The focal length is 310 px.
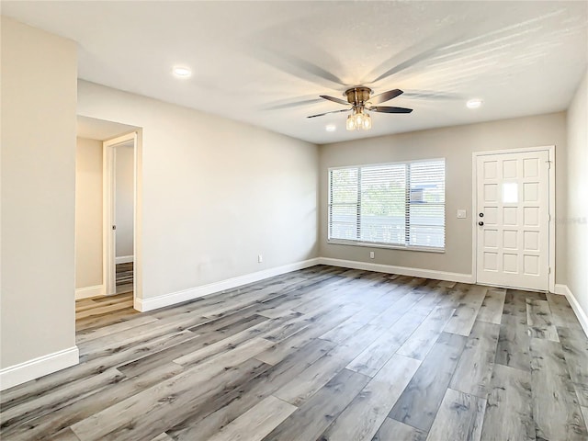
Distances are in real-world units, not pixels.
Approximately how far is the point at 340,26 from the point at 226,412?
9.24 feet

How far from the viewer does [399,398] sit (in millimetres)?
2105

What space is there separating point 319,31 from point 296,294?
3.34 metres

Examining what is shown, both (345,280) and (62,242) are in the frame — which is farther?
(345,280)

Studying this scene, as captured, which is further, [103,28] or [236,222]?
[236,222]

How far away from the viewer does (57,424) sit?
6.08 feet

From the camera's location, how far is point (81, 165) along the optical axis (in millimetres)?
4461

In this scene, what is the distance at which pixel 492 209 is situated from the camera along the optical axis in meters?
5.07

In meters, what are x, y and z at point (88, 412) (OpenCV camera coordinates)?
(-1.28, 1.20, 1.95)

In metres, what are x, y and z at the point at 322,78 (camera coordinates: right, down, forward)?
(0.30, -1.49, 3.30)

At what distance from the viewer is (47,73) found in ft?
7.95

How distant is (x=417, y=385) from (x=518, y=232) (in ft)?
12.5

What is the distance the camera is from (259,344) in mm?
2926

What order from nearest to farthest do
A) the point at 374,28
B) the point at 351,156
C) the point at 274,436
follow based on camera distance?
the point at 274,436 → the point at 374,28 → the point at 351,156

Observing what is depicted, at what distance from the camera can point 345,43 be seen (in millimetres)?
2631

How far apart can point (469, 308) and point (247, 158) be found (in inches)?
153

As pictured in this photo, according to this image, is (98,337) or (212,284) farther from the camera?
(212,284)

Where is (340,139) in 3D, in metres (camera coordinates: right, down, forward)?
(0.95, -1.66, 6.40)

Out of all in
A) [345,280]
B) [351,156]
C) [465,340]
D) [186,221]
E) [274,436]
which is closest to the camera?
[274,436]

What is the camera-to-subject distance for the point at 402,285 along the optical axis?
510cm

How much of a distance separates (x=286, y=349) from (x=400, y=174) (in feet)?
14.1

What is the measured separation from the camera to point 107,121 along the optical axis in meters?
3.59

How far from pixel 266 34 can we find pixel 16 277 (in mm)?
2629
